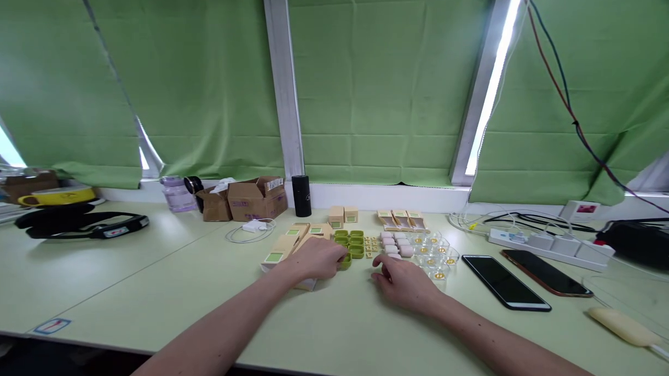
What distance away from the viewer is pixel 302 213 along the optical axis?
2.486 ft

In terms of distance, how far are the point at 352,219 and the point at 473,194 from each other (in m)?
0.53

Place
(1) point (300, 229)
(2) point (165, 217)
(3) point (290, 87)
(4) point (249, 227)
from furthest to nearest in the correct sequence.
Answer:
1. (2) point (165, 217)
2. (3) point (290, 87)
3. (4) point (249, 227)
4. (1) point (300, 229)

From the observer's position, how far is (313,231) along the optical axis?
1.790 feet

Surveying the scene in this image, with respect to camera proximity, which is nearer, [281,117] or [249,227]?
[249,227]

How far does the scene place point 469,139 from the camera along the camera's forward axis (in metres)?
0.67

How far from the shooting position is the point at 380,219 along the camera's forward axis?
649 mm

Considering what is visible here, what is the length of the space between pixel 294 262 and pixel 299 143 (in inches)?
26.15

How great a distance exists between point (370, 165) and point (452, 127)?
1.319ft

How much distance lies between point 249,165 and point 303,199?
0.41 m

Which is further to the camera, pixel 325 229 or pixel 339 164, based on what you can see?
pixel 339 164

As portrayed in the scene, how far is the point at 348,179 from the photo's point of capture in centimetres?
86.0

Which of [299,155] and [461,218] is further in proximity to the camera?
[299,155]

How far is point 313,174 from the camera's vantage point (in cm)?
89.7

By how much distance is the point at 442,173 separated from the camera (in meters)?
0.79

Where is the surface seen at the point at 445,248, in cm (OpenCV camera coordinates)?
(31.5, 22.7, 47.6)

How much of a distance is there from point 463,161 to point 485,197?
0.719ft

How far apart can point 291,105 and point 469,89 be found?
705 mm

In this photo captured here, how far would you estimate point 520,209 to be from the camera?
0.70 metres

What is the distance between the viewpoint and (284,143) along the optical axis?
31.94 inches

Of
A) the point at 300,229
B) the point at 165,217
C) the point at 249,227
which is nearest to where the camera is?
the point at 300,229

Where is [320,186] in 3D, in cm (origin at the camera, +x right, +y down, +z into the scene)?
(-6.1, -0.7, 79.7)

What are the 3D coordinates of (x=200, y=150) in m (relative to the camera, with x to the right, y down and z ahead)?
(-0.659, -0.249, 0.922)
